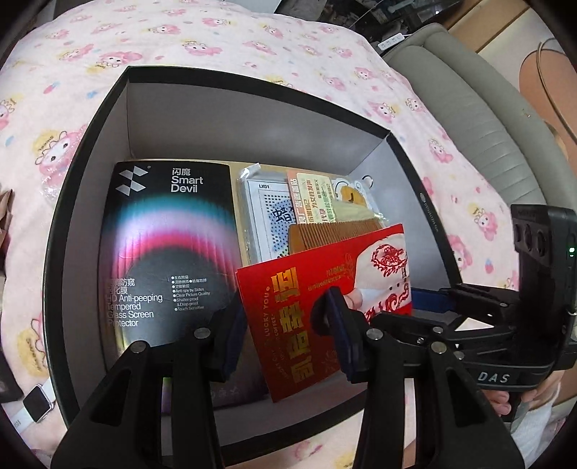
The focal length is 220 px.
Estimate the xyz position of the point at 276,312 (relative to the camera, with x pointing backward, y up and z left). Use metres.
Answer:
(-0.108, -0.039, 0.005)

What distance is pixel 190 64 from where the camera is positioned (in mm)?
255

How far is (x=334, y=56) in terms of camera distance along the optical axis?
558 mm

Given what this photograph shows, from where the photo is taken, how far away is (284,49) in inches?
17.21

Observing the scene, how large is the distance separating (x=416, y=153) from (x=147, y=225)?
21.21 inches

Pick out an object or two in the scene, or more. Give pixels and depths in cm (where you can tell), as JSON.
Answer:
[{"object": "black box", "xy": [252, 84], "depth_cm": 15.5}, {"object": "red card", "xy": [307, 289], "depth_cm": 11.7}, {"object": "grey chair", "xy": [469, 108]}, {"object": "white smartwatch", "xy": [36, 404]}]

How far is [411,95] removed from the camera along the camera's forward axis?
549 mm

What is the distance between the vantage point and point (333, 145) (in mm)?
247

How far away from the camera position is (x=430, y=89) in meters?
0.68

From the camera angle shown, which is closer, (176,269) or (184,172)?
(176,269)

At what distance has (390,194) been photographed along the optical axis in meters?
0.25

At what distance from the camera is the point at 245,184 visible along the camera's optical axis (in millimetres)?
188

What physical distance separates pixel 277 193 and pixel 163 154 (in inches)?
4.94

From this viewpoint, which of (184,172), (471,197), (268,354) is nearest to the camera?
(268,354)

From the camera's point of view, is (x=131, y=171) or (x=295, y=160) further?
(x=295, y=160)

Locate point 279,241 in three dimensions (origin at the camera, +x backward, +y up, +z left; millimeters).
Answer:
(-178, -4, 6)

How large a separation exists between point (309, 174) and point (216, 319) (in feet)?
0.57

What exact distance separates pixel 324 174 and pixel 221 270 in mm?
173
